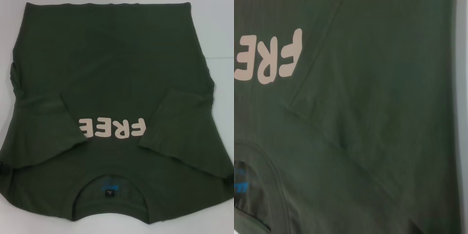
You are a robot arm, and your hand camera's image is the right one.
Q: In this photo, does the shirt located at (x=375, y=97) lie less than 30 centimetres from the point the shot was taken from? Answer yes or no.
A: yes
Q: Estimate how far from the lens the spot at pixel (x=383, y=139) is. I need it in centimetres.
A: 22.8 centimetres
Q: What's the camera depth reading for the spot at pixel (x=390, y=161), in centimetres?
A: 22.3 centimetres
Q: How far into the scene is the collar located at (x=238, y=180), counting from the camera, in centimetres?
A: 32.9 centimetres
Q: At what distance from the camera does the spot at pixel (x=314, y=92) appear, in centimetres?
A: 27.8 centimetres
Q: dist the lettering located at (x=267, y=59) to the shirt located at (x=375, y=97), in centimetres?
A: 14.9 centimetres
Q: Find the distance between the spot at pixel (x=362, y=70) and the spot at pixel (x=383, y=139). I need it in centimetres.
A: 6.2 centimetres
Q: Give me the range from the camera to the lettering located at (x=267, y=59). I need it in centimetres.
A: 32.6 centimetres
